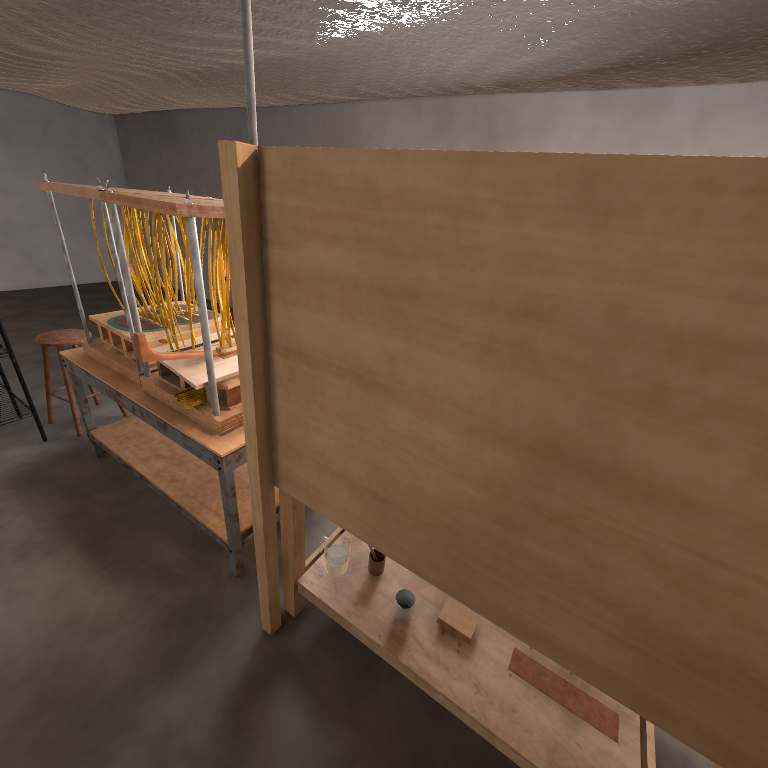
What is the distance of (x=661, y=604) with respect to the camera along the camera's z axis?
25.57 inches

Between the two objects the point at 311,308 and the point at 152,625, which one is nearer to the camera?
the point at 311,308

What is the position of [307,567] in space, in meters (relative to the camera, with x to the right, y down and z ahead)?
(-0.352, 0.844, 1.637)

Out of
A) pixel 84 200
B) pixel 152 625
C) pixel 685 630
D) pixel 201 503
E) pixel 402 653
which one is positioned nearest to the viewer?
pixel 685 630

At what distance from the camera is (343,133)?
3853 mm

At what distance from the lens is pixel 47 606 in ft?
5.183

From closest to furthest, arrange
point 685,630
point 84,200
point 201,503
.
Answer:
point 685,630
point 201,503
point 84,200

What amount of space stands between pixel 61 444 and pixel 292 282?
8.941 feet

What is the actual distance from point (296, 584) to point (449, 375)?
4.320ft

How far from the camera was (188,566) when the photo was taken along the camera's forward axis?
181.0cm

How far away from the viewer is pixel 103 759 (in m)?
1.182

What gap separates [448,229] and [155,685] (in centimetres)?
189.3

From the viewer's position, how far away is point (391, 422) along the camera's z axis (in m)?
0.857

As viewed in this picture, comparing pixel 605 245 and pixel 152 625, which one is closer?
pixel 605 245

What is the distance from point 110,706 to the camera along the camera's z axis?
1302mm

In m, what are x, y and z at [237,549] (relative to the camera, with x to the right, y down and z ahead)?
(-0.701, 0.791, 1.703)

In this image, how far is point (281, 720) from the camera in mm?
1314

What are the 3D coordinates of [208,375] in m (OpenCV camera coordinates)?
(-0.713, -0.035, 1.448)

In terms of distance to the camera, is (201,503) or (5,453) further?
(5,453)

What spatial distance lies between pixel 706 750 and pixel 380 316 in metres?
1.076

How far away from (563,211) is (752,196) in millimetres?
207

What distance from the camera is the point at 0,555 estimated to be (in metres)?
1.765

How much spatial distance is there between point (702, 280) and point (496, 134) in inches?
132.43
